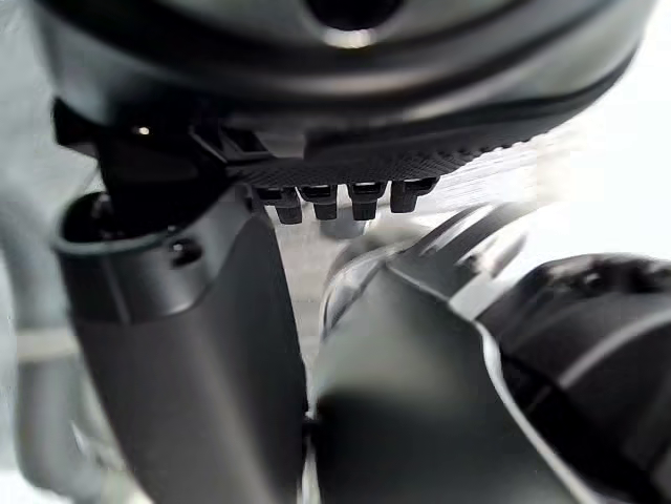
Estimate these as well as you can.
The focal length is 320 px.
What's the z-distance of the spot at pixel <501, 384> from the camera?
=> 2.7 in
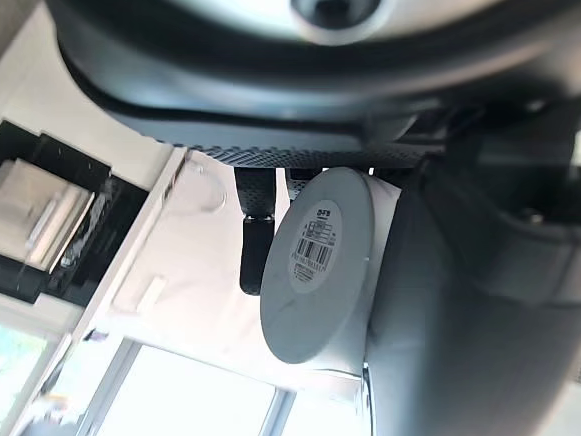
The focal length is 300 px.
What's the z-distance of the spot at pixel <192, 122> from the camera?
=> 2.5 in
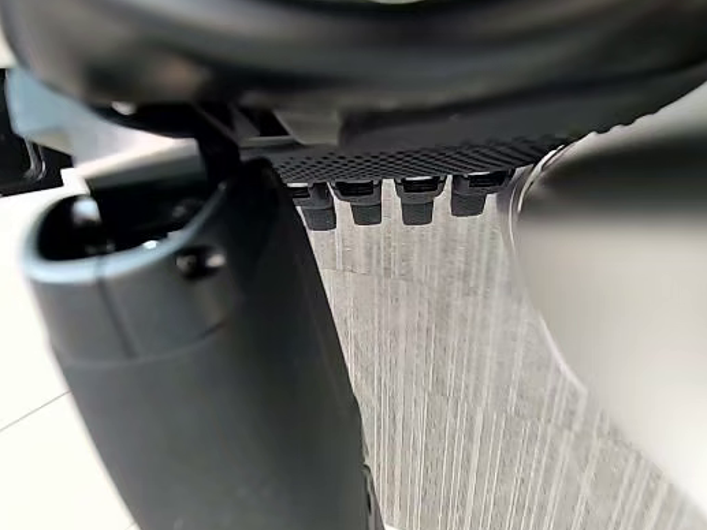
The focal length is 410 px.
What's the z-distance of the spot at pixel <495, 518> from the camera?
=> 33.9 in
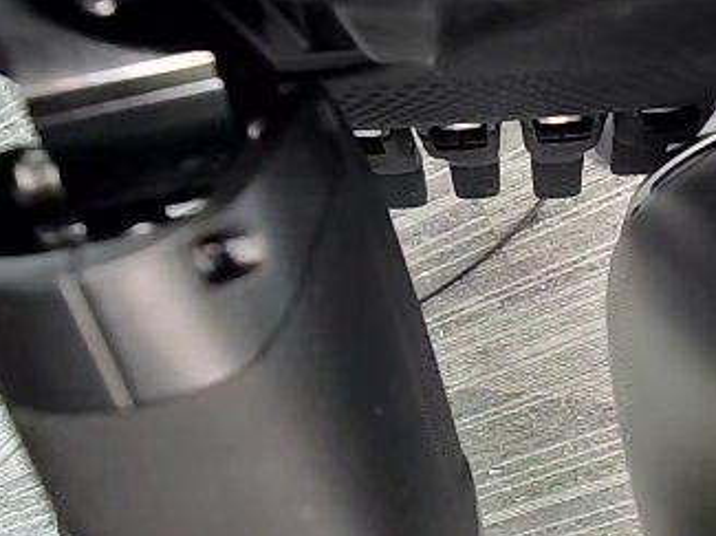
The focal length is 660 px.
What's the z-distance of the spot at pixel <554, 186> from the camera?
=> 5.0 in
